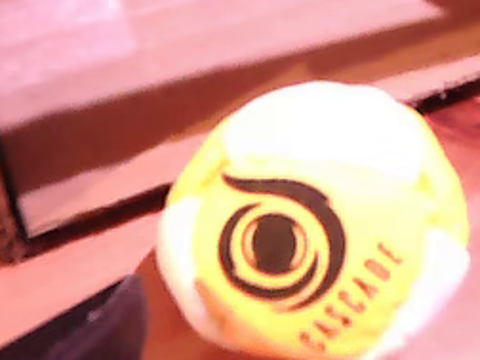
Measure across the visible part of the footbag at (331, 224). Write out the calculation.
Actual size ≈ 5.4 cm
Edges: (173, 193), (468, 251)
Size in the image = √((468 − 173)² + (251 − 193)²) = 301 px
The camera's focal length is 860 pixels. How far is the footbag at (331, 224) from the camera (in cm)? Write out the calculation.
Distance from the camera = focal length × actual size ÷ size in the image = 860 × 5.4 ÷ 301 = 15.4 cm
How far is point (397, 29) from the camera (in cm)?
21.6
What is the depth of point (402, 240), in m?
0.14
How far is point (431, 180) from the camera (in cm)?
15.1
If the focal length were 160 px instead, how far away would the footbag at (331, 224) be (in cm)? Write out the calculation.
Distance from the camera = focal length × actual size ÷ size in the image = 160 × 5.4 ÷ 301 = 2.9 cm
